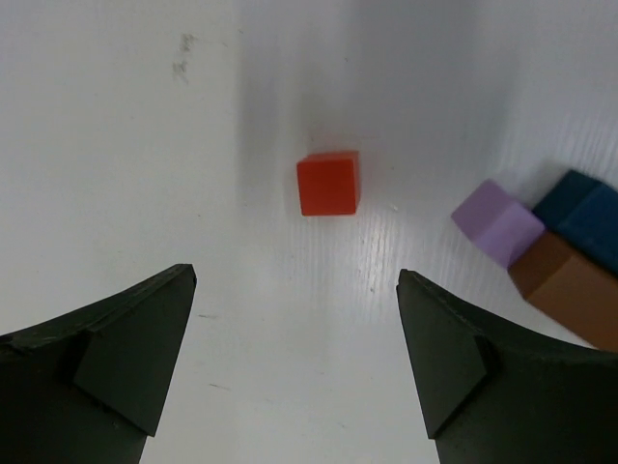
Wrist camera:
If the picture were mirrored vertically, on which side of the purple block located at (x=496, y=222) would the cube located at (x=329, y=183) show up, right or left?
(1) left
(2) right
(1)
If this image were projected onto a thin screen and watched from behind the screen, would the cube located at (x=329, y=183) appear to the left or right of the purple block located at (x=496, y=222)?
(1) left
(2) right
(2)
